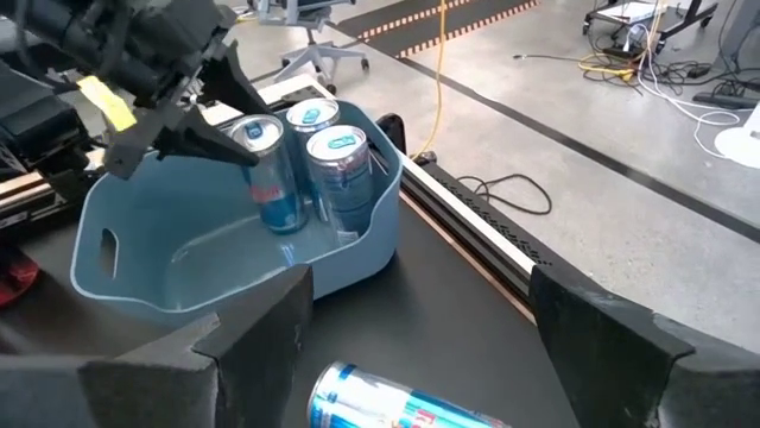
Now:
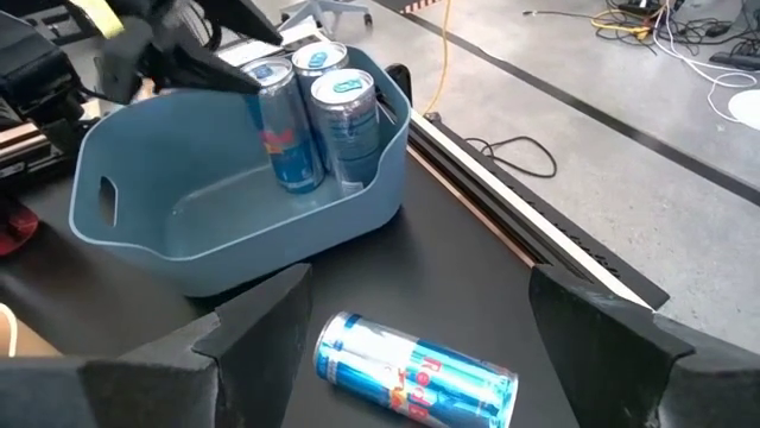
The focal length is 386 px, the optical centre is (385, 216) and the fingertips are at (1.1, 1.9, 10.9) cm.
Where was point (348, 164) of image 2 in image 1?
[343, 215]
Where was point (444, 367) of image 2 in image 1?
[438, 420]
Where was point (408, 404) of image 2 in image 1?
out of view
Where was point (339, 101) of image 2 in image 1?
[333, 157]
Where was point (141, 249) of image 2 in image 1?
[140, 302]
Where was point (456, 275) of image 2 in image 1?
[450, 321]
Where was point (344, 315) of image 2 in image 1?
[339, 366]
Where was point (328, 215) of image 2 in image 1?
[324, 264]
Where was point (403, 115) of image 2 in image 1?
[394, 168]
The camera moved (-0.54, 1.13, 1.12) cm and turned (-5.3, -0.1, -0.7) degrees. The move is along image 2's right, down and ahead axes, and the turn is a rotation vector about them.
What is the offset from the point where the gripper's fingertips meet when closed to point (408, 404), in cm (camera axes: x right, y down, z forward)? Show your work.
Match in image 1: out of view, so can't triangulate
Depth by eye ≈ 25.4 cm
Right of the camera ≈ 1.6 cm
Down from the camera ≈ 12.5 cm
From the fingertips = (right, down, depth) - fingertips = (1.6, 12.5, 25.4) - (1.1, 1.9, 10.9) = (0.5, 10.6, 14.5) cm
If I closed now, would that point be between the fingertips? no
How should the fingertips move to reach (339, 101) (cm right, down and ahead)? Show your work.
Match in image 1: (333, 157)
Lens distortion: small
With the camera's turn undone = (333, 157) rotated by (5.3, 0.1, 0.7) degrees = (334, 119)
Parallax in y = 119 - 101 = 18 px
Pixels from centre = 119 - 216 = -97 px
Depth = (focal length * move down - pixels from centre * move ahead) / parallax = (386 * 1.13 - (-97) * 1.12) / 18 = (436.18 - (-108.64)) / 18 = 544.82 / 18 = 30.3 cm
Right of the camera = (x - centre x) * depth / focal length = (339 - 385) * 30.3 / 386 = -3.6 cm
Down from the camera = (y - centre y) * depth / focal length = (101 - 216) * 30.3 / 386 = -9.0 cm
From the fingertips = (right, down, depth) - fingertips = (-3.6, -9.0, 30.3) - (1.1, 1.9, 10.9) = (-4.7, -10.9, 19.4) cm
If I closed now, would that point be between the fingertips? no
